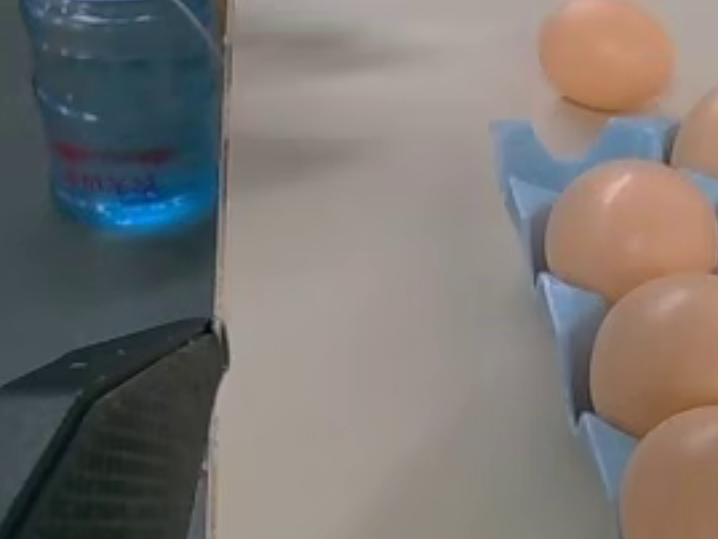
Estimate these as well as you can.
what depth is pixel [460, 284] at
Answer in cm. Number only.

29.7

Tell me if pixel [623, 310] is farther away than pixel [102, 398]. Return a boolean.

True

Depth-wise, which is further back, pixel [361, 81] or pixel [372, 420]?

pixel [361, 81]

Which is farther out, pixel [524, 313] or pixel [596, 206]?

pixel [524, 313]

